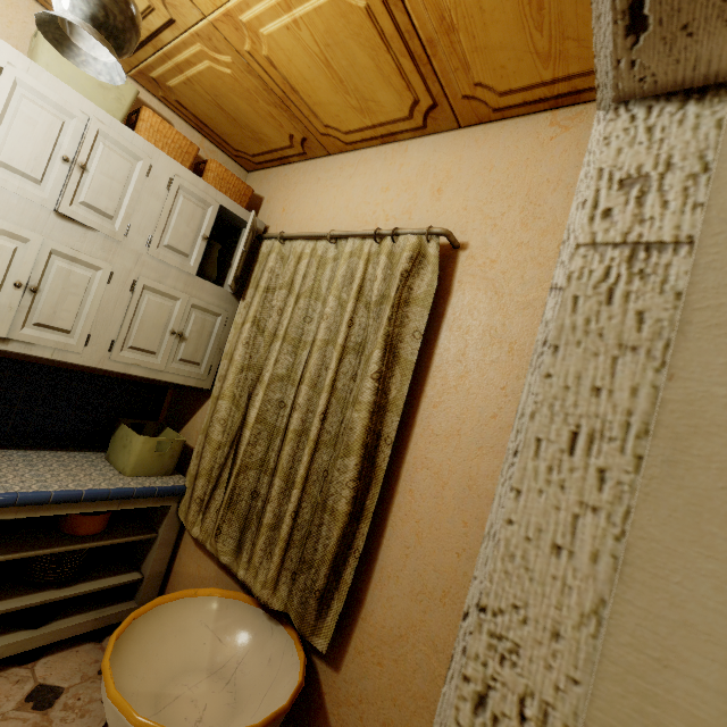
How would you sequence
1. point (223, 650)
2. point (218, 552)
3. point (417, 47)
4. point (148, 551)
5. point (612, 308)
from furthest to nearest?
point (148, 551) > point (218, 552) > point (223, 650) > point (417, 47) > point (612, 308)

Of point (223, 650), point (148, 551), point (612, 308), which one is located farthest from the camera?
point (148, 551)

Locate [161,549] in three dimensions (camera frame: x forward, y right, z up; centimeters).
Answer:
(205, -114, -105)

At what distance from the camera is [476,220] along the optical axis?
154 centimetres

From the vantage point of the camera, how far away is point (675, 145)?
47 centimetres

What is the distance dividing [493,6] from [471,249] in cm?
76

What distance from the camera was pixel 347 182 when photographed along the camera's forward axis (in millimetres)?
2059

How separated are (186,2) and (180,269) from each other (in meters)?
1.12

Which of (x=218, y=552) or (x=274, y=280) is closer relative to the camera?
(x=218, y=552)

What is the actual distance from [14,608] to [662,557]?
237cm

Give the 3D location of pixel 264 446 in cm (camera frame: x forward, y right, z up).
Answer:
(180, -49, -41)

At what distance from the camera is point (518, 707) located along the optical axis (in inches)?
16.8

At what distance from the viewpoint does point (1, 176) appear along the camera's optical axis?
1399 mm

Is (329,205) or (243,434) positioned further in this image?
(329,205)

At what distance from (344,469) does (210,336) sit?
1284mm

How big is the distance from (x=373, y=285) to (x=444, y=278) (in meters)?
0.32

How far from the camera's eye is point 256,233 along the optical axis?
7.55 feet

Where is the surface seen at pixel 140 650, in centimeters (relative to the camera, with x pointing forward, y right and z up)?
(136, -83, -107)

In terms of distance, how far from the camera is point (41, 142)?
1.46m

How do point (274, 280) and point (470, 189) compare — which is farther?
point (274, 280)

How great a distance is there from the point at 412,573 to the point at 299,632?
0.54 metres

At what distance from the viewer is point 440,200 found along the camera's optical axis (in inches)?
65.9

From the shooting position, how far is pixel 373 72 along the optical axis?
5.06 feet
